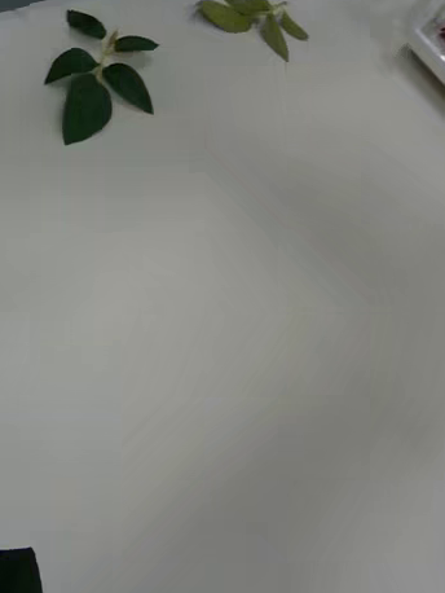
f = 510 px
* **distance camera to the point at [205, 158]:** 50.3cm
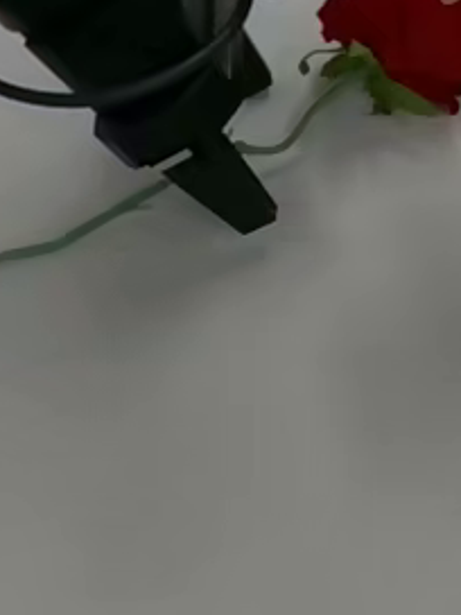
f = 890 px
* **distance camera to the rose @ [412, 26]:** 41.1cm
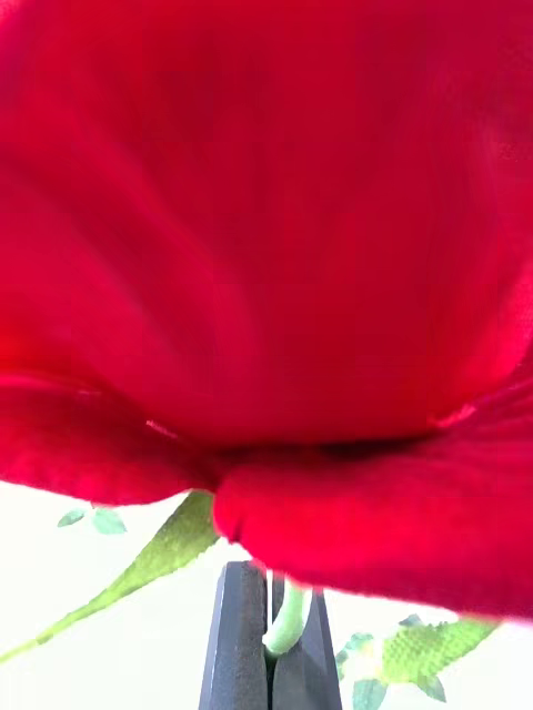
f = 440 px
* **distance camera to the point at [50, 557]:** 62.0cm
